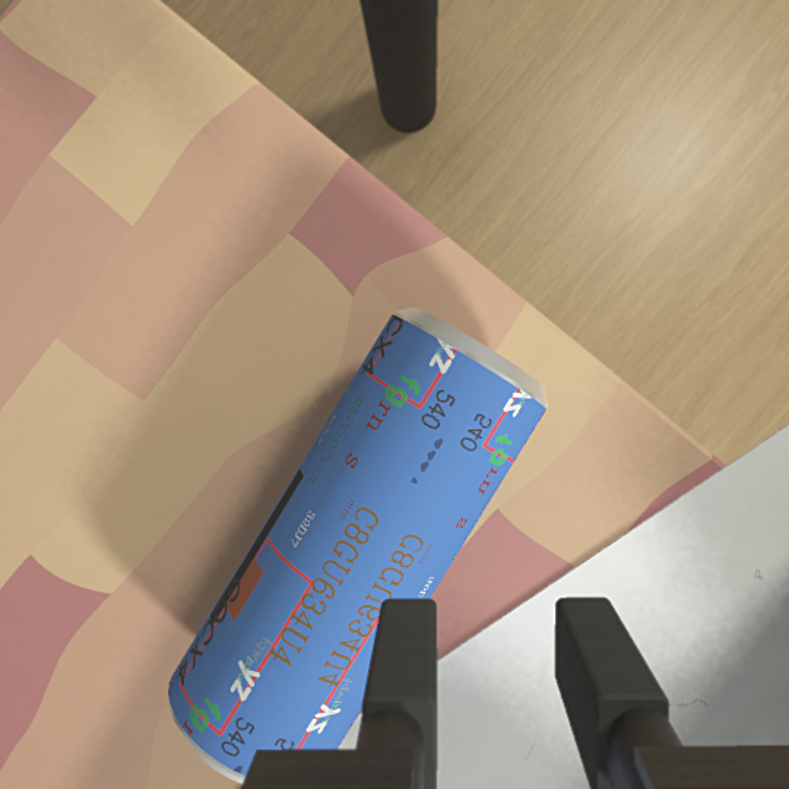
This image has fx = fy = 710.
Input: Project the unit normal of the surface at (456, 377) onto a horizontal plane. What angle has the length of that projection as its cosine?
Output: 87 deg.
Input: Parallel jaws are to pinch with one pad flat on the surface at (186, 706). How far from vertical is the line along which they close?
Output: 41 deg.
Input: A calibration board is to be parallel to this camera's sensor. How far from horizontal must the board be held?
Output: 3 deg.
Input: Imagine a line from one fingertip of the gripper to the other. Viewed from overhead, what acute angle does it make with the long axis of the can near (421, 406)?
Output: 58 deg.
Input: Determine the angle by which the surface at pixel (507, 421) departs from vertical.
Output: 51 deg.
